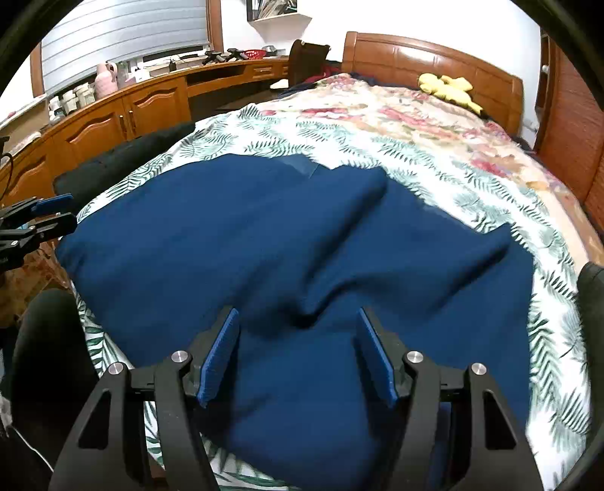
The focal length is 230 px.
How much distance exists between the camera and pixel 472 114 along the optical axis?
0.897m

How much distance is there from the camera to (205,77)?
1.001 m

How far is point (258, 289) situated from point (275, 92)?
1665 millimetres

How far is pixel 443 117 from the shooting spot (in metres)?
0.837

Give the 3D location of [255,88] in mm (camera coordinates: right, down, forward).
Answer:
(-291, -1209, 1354)

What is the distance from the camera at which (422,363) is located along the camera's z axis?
68 mm

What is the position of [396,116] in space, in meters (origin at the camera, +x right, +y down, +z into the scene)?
(0.387, -0.537, 0.723)

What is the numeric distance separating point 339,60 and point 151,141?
169.1 centimetres

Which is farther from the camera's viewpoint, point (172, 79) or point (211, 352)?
point (172, 79)

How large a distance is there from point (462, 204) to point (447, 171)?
129mm

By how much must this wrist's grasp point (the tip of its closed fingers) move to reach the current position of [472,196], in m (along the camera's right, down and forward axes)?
(0.309, -0.139, 0.183)

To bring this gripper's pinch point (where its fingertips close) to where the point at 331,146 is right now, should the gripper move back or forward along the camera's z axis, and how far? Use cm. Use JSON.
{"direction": "forward", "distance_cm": 29.9}

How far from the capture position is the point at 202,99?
1.080m

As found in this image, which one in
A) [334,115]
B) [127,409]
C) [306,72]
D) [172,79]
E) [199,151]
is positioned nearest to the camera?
[127,409]

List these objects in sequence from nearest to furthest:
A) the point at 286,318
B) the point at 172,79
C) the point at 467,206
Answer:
the point at 286,318
the point at 467,206
the point at 172,79

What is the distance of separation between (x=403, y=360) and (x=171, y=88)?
1341mm

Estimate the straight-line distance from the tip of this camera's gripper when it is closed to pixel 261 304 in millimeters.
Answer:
23

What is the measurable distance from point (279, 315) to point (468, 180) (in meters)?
0.463

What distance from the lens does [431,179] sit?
1.128 ft

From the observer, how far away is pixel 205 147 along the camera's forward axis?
0.440 metres

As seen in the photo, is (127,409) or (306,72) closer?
(127,409)

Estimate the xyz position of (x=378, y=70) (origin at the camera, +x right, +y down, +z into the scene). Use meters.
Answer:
(0.598, -1.336, 1.205)

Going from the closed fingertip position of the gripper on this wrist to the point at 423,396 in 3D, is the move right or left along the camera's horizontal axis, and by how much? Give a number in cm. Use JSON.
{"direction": "right", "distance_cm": 3.8}

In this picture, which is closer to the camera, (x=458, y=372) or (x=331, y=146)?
(x=458, y=372)

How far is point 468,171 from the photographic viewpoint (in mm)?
391

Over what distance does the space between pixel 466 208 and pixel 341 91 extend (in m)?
1.138

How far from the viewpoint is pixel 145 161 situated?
385mm
